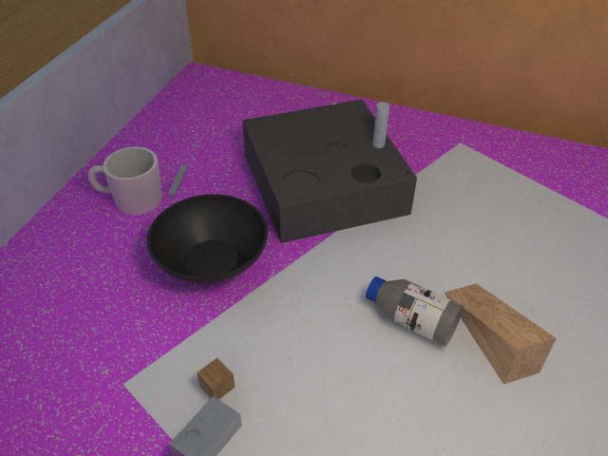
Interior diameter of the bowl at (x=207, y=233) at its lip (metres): 0.146 metres
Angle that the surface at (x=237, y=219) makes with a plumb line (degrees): 40°
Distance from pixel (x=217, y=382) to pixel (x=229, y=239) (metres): 0.235 metres
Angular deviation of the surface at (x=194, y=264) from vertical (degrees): 90°
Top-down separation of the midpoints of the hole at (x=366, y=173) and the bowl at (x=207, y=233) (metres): 0.233 metres
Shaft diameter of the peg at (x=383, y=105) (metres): 0.018 metres
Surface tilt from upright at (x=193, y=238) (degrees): 51°
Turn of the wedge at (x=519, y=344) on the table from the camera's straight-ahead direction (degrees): 19°
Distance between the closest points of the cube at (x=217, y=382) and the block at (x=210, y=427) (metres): 0.006 metres
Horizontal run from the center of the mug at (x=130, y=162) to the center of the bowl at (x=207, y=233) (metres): 0.175 metres
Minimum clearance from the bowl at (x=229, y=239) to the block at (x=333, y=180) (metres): 0.021 metres
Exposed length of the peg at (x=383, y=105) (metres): 0.066 metres
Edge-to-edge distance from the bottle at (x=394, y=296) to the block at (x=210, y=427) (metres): 0.209 metres
